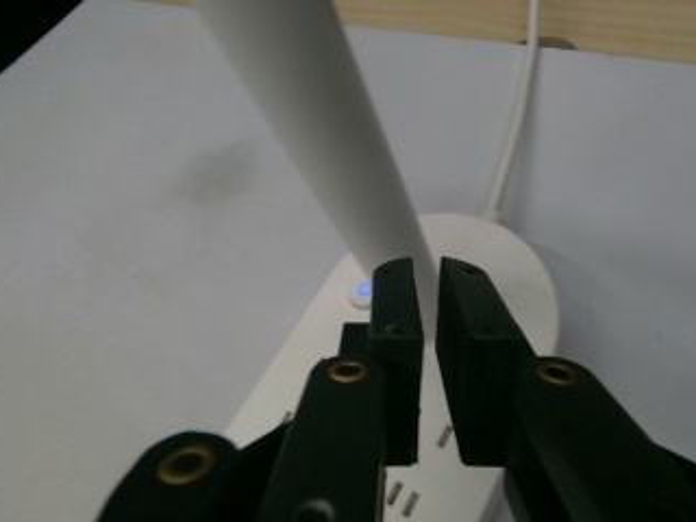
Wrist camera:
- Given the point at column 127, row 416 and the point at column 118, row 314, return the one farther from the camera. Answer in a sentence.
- That would be the point at column 118, row 314.
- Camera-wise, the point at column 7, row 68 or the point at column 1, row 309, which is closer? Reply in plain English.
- The point at column 1, row 309, by the look of it.
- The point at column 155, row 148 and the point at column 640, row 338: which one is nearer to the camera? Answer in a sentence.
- The point at column 640, row 338 is in front.
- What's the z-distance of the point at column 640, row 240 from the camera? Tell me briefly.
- Approximately 0.201 m.
